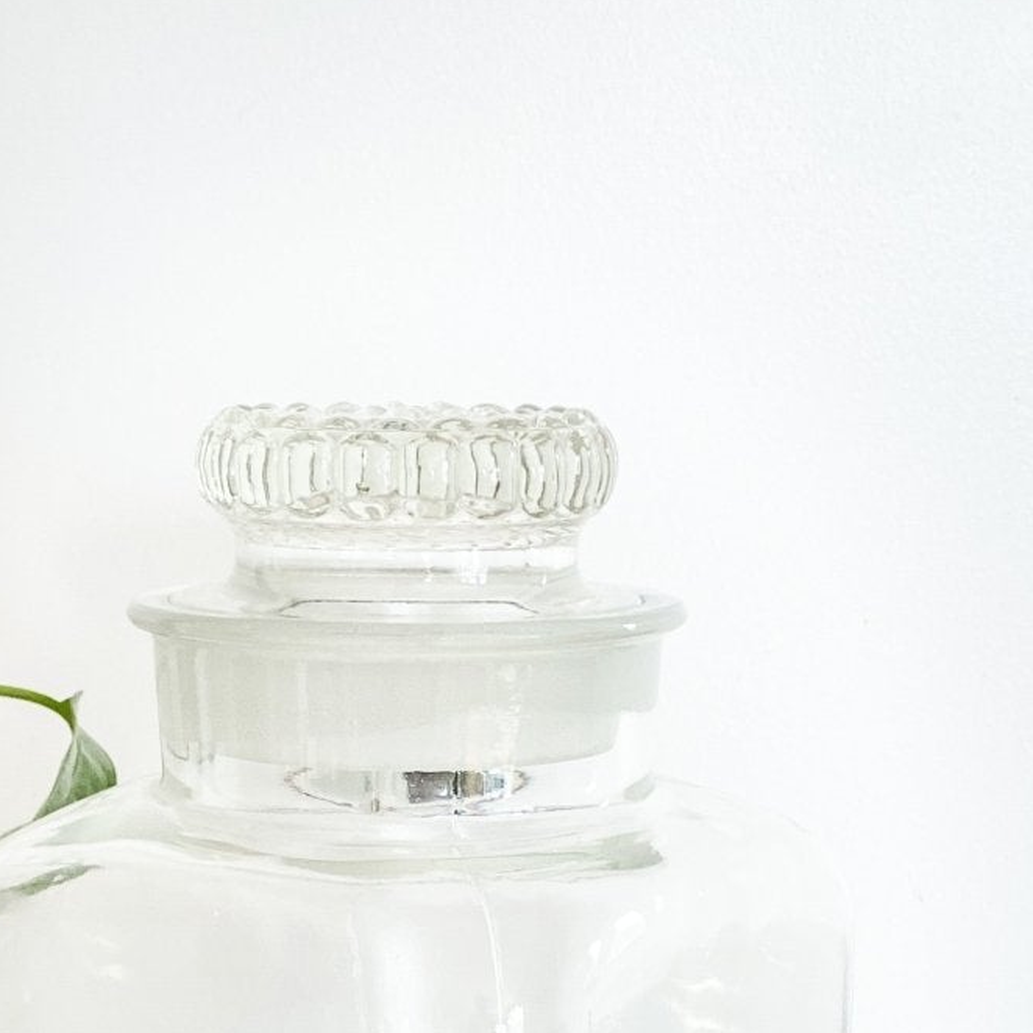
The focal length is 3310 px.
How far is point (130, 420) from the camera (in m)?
0.922
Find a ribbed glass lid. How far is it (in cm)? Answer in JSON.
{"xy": [403, 518], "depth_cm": 69.1}
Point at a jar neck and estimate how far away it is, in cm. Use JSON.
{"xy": [403, 709], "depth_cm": 70.6}
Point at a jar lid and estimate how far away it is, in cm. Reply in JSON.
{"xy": [403, 589], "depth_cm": 70.5}
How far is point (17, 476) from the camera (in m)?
0.930
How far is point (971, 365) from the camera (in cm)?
90.5
